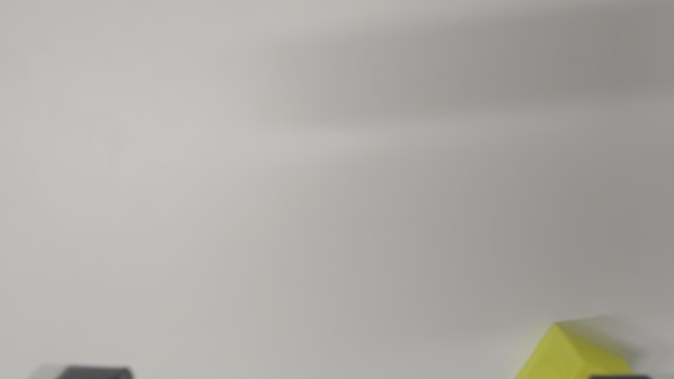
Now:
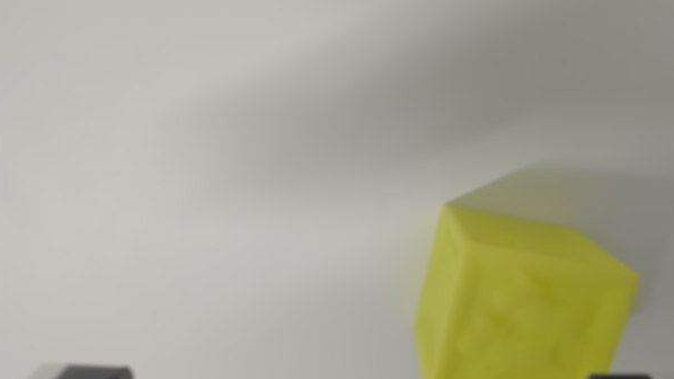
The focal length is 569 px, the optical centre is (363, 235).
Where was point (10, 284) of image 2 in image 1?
[292, 295]
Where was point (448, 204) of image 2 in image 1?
[556, 323]
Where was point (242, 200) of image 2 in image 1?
[444, 287]
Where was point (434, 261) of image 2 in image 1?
[541, 351]
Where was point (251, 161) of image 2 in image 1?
[458, 268]
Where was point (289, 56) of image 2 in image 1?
[501, 222]
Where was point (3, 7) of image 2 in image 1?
[361, 154]
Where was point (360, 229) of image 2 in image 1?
[502, 320]
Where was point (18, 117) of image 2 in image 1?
[341, 210]
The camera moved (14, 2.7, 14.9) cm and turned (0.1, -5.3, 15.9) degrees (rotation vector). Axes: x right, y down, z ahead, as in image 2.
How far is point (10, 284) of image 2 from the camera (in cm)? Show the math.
Match in image 1: (292, 295)
Lens distortion: small
Without the rotation = (292, 295) rotated by (-0.1, 5.3, -15.9) degrees = (363, 305)
Disparity in x = 363 - 10 = 353 px
Pixels from centre = 363 - 363 = 0 px
Depth = (focal length * move right - pixels from centre * move ahead) / disparity = (569 * 14 - 0 * 14.9) / 353 = (7966 - 0) / 353 = 7966 / 353 = 22.6 cm
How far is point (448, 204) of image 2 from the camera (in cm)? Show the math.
Match in image 1: (556, 323)
Lens distortion: small
Without the rotation = (556, 323) rotated by (-0.1, 5.3, -15.9) degrees = (634, 262)
Disparity in x = 634 - 448 = 186 px
Pixels from centre = 634 - 363 = 271 px
Depth = (focal length * move right - pixels from centre * move ahead) / disparity = (569 * 14 - 271 * 14.9) / 186 = (7966 - 4037.9) / 186 = 3928.1 / 186 = 21.1 cm
